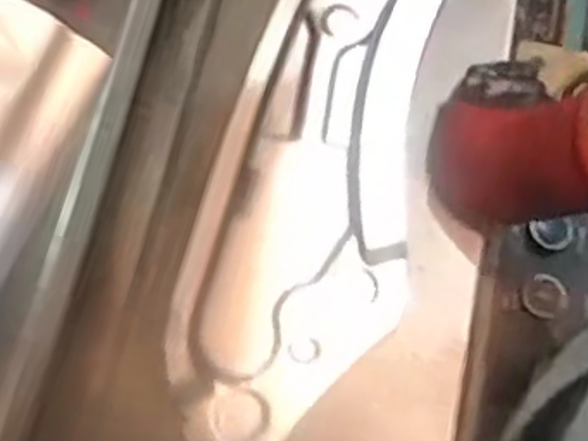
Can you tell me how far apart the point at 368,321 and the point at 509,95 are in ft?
0.51

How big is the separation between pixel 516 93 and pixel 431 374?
0.564 ft

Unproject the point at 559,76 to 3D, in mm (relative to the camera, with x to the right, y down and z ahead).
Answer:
(196, -106, 699)

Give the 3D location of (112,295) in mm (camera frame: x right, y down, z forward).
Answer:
(-107, 44, 588)

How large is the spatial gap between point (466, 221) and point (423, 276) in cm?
4.5

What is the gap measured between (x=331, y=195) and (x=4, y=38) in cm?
30.1

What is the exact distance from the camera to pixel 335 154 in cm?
59.9

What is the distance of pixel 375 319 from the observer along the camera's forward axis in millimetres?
575

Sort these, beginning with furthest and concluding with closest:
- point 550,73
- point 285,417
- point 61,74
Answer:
point 550,73 > point 285,417 > point 61,74

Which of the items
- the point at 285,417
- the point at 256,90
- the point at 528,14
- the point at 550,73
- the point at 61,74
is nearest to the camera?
the point at 61,74

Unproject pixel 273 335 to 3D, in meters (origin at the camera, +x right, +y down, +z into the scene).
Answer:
(-0.012, 0.066, 0.569)

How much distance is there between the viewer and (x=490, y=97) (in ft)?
1.78

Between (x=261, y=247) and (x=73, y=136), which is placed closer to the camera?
(x=73, y=136)

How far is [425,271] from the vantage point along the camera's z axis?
1.947 ft

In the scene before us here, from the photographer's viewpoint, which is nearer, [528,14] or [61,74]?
[61,74]

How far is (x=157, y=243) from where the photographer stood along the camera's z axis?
0.60 metres

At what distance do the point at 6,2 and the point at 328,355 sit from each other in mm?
313

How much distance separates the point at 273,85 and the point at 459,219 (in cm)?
14.7

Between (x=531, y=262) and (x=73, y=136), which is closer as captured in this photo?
(x=73, y=136)

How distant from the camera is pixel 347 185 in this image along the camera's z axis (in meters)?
0.59

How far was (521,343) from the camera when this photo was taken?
0.63 metres

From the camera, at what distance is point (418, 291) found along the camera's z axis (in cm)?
58.3

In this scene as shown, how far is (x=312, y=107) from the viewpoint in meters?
0.61
